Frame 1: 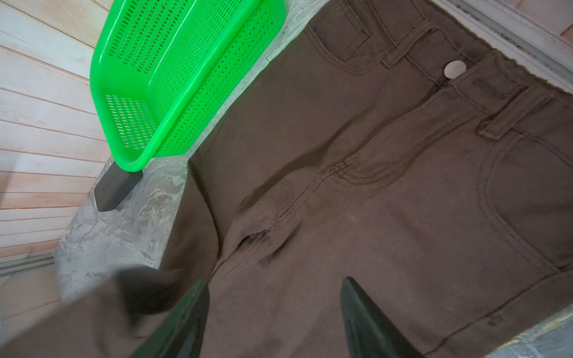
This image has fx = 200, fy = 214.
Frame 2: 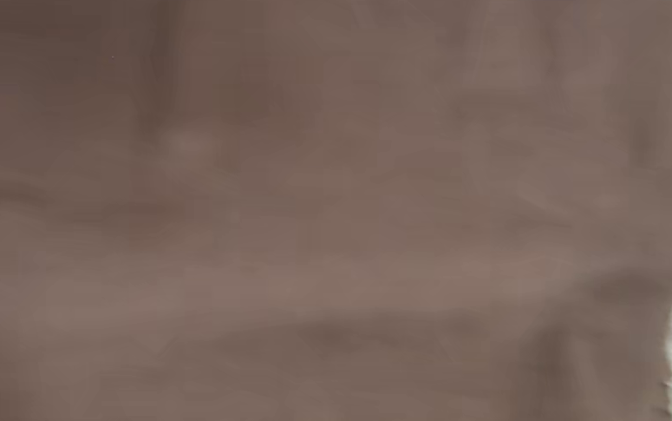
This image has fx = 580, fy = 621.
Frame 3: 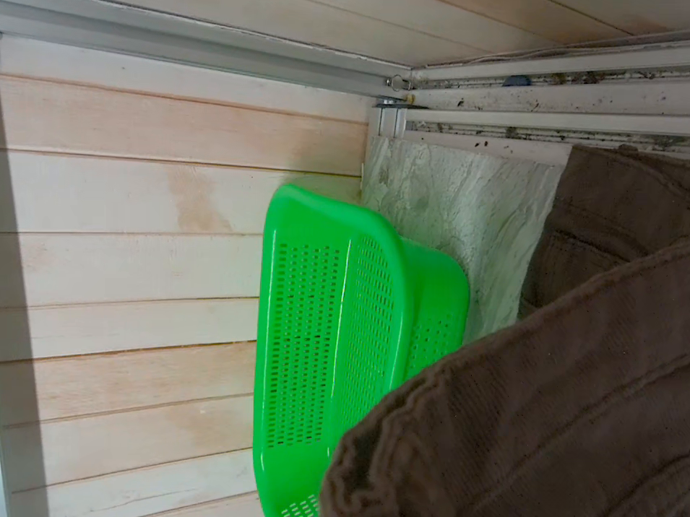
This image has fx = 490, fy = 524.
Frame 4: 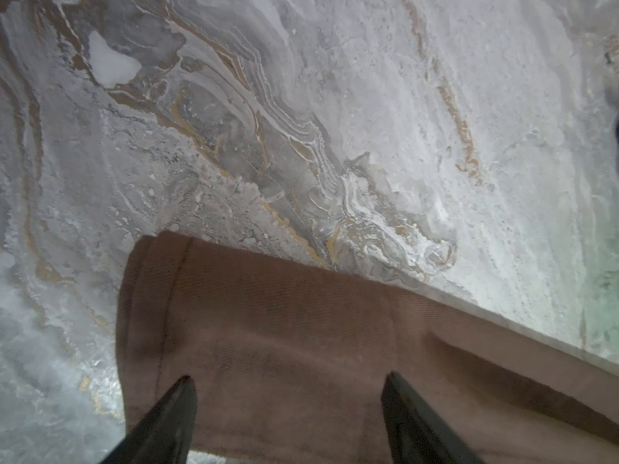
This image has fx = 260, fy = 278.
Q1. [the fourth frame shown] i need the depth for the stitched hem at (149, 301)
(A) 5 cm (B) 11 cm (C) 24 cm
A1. B

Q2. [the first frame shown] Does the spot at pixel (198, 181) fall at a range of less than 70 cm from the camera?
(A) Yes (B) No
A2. A

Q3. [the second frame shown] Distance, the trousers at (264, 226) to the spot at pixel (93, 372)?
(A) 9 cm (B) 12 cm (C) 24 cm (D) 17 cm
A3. A

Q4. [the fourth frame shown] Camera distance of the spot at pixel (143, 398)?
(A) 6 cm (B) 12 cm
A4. B

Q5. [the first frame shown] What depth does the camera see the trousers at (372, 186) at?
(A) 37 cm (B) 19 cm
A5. B

